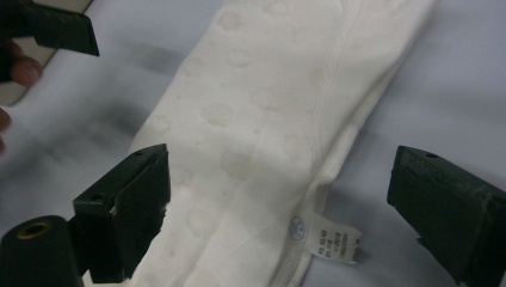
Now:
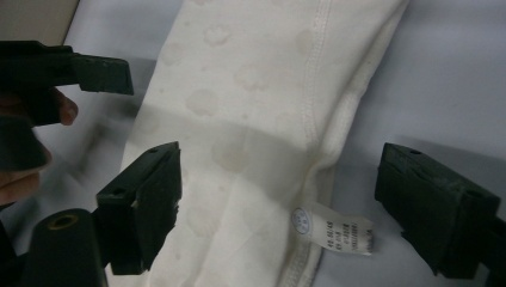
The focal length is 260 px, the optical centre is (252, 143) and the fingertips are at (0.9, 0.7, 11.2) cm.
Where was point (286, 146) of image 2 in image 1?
[291, 162]
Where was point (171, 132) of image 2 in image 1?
[182, 135]
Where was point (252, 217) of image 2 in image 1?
[252, 221]
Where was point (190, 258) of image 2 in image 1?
[184, 256]
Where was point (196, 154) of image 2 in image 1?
[205, 159]
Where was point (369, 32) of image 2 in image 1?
[371, 80]
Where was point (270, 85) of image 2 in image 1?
[283, 108]
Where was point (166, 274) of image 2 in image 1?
[158, 270]
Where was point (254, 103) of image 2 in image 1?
[267, 121]
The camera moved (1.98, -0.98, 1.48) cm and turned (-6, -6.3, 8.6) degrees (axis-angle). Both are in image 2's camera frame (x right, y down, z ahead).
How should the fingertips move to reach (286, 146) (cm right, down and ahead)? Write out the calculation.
In image 1: (291, 162)
Lens distortion: small
Corrected for the turn = (291, 162) rotated by (6, 6.3, -8.6) degrees = (321, 127)
Shift in x = 321 − 286 = 35 px
Pixels from centre = 321 − 252 = 69 px
Depth = (focal length × move right − pixels from centre × move ahead) ÷ shift = (260 × 1.98 − 69 × 1.48) ÷ 35 = (514.8 − 102.12) ÷ 35 = 412.68 ÷ 35 = 11.8 cm
Right of the camera = (x − centre x) × depth ÷ focal length = (286 − 252) × 11.8 ÷ 260 = 1.5 cm
Down from the camera = (y − centre y) × depth ÷ focal length = (146 − 143) × 11.8 ÷ 260 = 0.1 cm
From the fingertips = (right, down, depth) − fingertips = (1.5, 0.1, 11.8) − (0.9, 0.7, 11.2) = (0.6, -0.6, 0.6) cm
Between the fingers? maybe
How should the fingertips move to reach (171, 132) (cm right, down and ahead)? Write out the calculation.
In image 1: (182, 135)
Lens distortion: small
Corrected for the turn = (182, 135) rotated by (6, 6.3, -8.6) degrees = (209, 116)
Shift in x = 209 − 171 = 38 px
Pixels from centre = 209 − 252 = -43 px
Depth = (focal length × move right − pixels from centre × move ahead) ÷ shift = (260 × 1.98 − (-43) × 1.48) ÷ 38 = (514.8 − (-63.64)) ÷ 38 = 578.44 ÷ 38 = 15.2 cm
Right of the camera = (x − centre x) × depth ÷ focal length = (171 − 252) × 15.2 ÷ 260 = -4.7 cm
Down from the camera = (y − centre y) × depth ÷ focal length = (132 − 143) × 15.2 ÷ 260 = -0.6 cm
From the fingertips = (right, down, depth) − fingertips = (-4.7, -0.6, 15.2) − (0.9, 0.7, 11.2) = (-5.6, -1.3, 4.0) cm
Between the fingers? no
